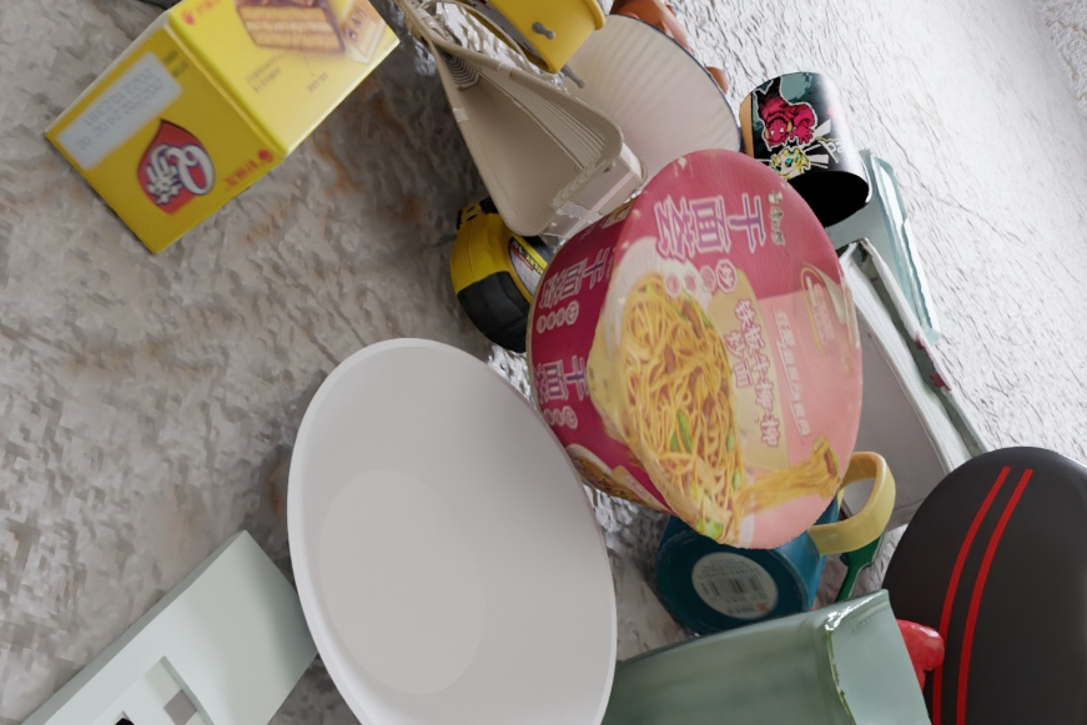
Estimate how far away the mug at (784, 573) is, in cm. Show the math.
Edge pixels: (655, 585), (895, 500)
Actual size ≈ 13.1 cm
Apparent size = √((895 − 655)² + (585 − 500)²) = 255 px
Focal length ≈ 1150 px
Distance = focal length × actual size ÷ apparent size = 1150 × 13.1 ÷ 255 = 59.1 cm
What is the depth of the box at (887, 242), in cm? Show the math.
Edge pixels: (875, 155), (926, 337)
Actual size ≈ 15.6 cm
Apparent size = √((926 − 875)² + (337 − 155)²) = 189 px
Distance = focal length × actual size ÷ apparent size = 1150 × 15.6 ÷ 189 = 94.9 cm
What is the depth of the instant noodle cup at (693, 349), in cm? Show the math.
Edge pixels: (726, 150), (726, 546)
Actual size ≈ 18.5 cm
Apparent size = 546 − 150 = 396 px
Distance = focal length × actual size ÷ apparent size = 1150 × 18.5 ÷ 396 = 53.7 cm
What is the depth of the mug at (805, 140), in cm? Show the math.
Edge pixels: (772, 78), (831, 226)
Actual size ≈ 12.7 cm
Apparent size = √((831 − 772)² + (226 − 78)²) = 159 px
Distance = focal length × actual size ÷ apparent size = 1150 × 12.7 ÷ 159 = 91.9 cm
